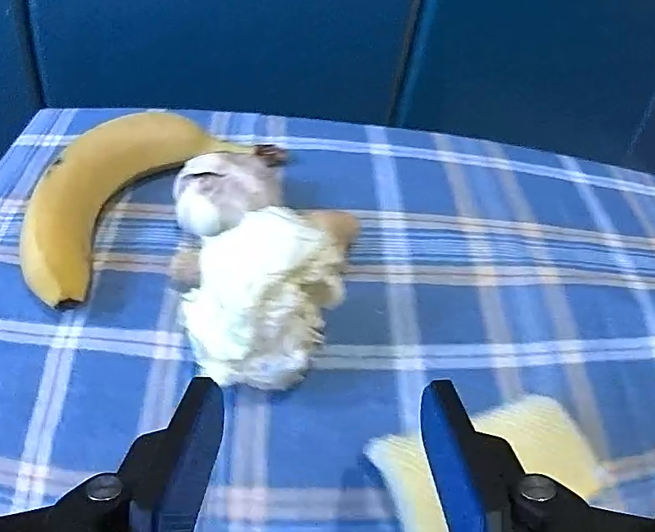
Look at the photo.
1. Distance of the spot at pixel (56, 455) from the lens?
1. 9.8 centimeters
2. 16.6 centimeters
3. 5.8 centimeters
2
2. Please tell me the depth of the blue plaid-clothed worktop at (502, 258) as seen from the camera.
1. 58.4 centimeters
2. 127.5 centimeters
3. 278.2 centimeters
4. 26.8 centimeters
4
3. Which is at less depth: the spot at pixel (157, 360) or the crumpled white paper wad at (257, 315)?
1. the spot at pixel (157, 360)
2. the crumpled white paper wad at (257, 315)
2
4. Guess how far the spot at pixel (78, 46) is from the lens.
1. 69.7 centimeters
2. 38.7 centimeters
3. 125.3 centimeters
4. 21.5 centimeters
2
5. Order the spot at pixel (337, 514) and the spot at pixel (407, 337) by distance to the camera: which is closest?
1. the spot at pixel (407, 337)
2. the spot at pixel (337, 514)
2
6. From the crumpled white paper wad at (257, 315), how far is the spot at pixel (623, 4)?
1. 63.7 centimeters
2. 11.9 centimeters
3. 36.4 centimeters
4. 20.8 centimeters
1
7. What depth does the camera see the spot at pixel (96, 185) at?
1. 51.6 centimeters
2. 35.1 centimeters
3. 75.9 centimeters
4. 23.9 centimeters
4
